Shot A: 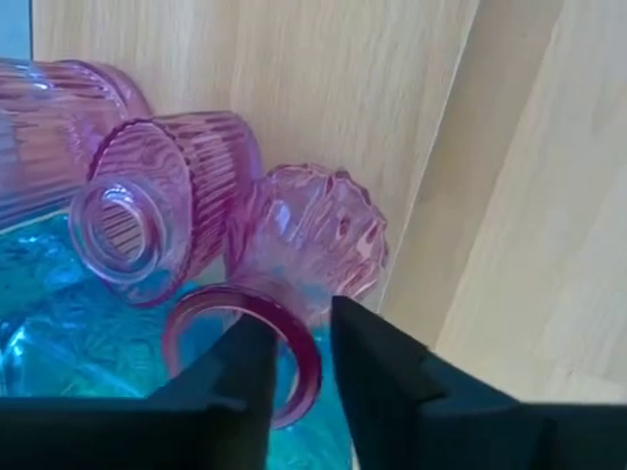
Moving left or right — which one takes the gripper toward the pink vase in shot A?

left

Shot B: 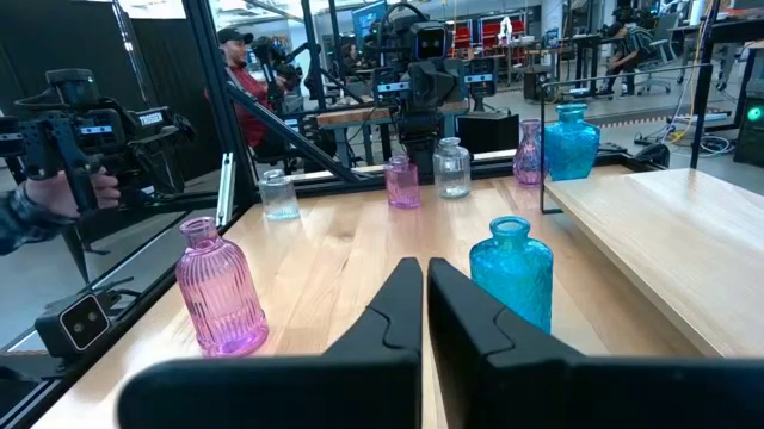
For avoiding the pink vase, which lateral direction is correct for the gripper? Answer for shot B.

right

